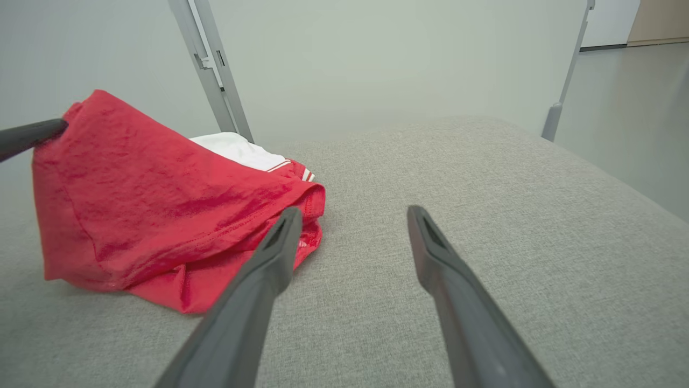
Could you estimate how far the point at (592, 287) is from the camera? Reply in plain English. Seen from the camera, the point at (592, 287) lies at a depth of 7.3 inches.
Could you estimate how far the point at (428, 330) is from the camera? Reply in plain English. Seen from the camera, the point at (428, 330) lies at a depth of 6.9 inches.
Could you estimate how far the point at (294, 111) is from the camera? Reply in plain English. Seen from the camera, the point at (294, 111) lies at a depth of 28.7 inches.
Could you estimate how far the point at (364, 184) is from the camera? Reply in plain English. Seen from the camera, the point at (364, 184) lies at a depth of 12.3 inches.
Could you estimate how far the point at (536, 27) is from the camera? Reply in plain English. Seen from the camera, the point at (536, 27) lies at a depth of 27.1 inches.
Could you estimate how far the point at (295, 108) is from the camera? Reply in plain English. Seen from the camera, the point at (295, 108) lies at a depth of 28.6 inches.
